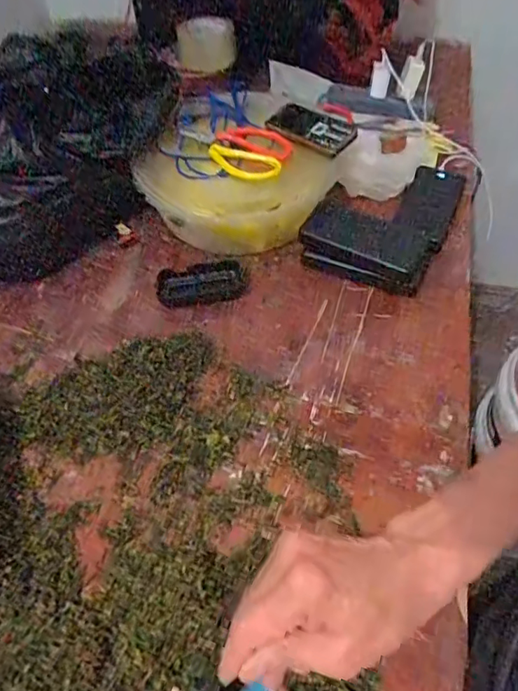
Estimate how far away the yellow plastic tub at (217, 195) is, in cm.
75.6
